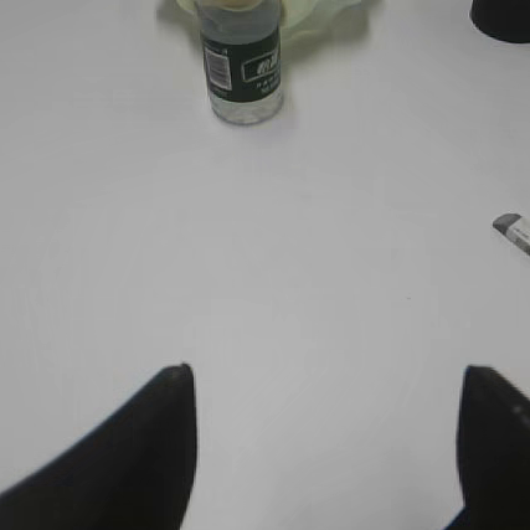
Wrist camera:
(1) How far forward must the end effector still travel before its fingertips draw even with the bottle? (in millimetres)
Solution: About 338 millimetres
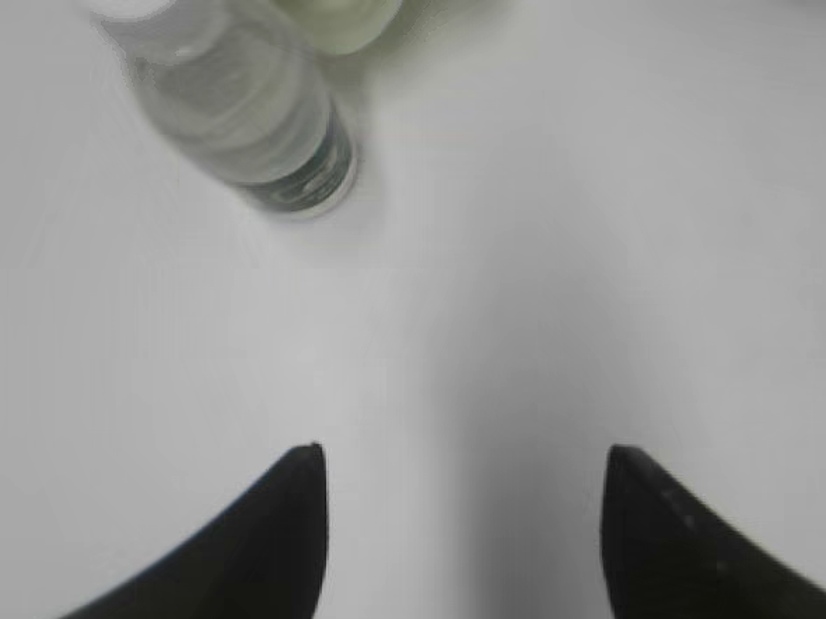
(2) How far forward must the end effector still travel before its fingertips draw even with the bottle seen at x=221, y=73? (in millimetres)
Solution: About 130 millimetres
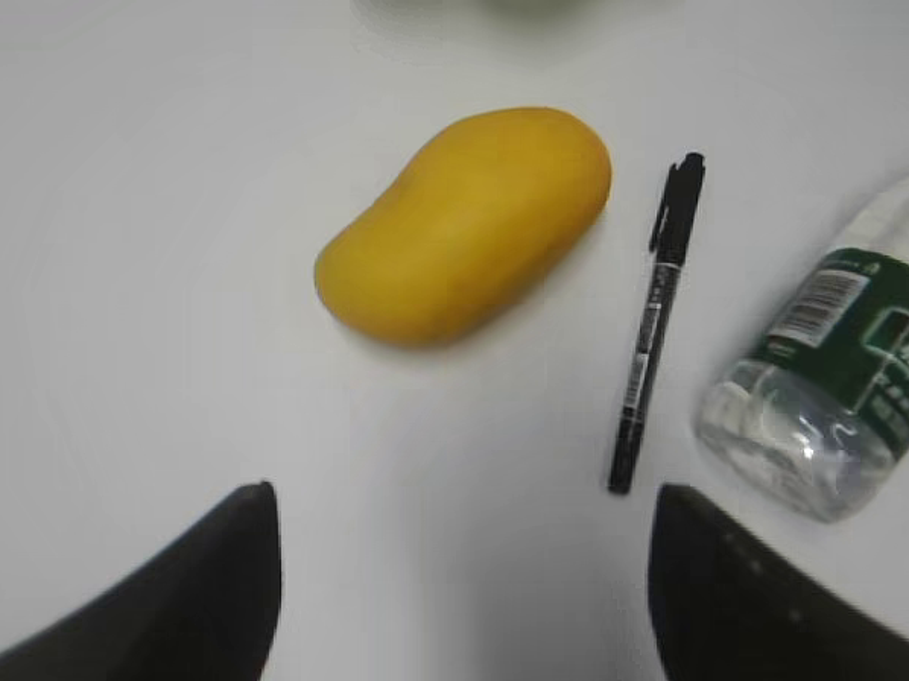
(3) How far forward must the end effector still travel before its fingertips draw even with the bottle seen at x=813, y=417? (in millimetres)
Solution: About 115 millimetres
